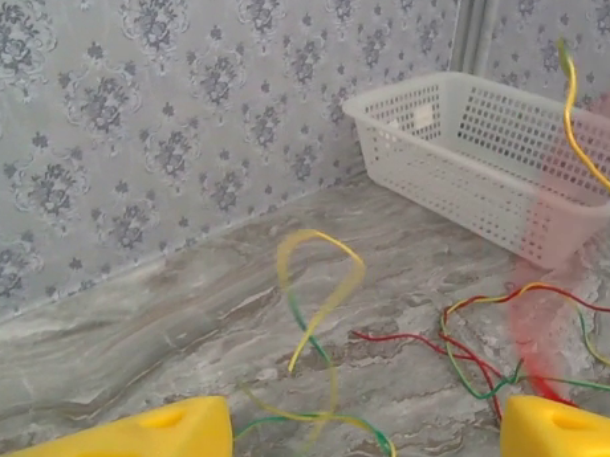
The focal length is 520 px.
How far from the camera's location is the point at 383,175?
2.192 ft

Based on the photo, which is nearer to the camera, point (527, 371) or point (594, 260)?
point (527, 371)

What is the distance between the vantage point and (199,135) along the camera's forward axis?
553 millimetres

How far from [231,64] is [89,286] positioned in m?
0.267

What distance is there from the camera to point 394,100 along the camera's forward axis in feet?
2.338

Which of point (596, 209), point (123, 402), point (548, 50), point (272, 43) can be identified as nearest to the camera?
point (123, 402)

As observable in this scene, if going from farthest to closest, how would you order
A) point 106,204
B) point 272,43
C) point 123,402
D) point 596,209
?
point 272,43 > point 106,204 > point 596,209 > point 123,402

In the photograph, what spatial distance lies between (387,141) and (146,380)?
1.196 ft

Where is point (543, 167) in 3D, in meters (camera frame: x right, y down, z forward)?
(0.336, -0.086, 0.704)

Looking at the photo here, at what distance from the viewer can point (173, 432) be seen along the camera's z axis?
77 millimetres

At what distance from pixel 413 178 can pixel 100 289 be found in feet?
1.183

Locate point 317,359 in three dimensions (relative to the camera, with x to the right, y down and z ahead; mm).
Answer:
(11, 111, 443)

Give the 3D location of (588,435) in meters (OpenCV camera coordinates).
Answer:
(0.040, 0.029, 0.069)

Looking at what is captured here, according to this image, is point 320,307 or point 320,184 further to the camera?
point 320,184

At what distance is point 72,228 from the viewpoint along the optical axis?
0.507 meters

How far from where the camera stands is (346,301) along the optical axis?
505 mm

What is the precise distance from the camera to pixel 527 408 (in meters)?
0.079

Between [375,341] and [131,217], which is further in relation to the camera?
[131,217]

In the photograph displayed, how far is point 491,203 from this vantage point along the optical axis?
538 millimetres

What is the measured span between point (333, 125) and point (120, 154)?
0.279m

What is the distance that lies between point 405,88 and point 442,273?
0.305 metres

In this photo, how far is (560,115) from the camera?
0.674 meters

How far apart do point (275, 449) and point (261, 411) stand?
0.035 meters
